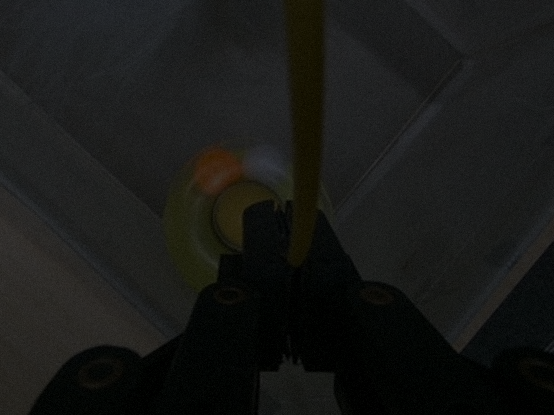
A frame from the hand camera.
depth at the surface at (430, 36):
33.3 cm
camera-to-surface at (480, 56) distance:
32.2 cm
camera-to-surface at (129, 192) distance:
30.6 cm
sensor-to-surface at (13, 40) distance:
29.7 cm
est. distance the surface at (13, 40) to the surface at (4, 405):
29.7 cm
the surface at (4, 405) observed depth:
30.1 cm
